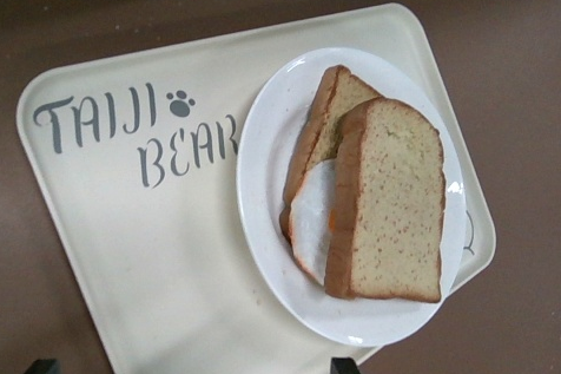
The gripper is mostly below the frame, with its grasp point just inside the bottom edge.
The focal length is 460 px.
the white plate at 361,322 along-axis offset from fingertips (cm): 16
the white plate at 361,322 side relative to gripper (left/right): right
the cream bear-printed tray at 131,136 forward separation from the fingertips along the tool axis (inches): 6
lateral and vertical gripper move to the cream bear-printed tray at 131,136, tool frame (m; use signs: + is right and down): [-0.05, -0.09]
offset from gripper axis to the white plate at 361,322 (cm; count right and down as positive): [11, 4]
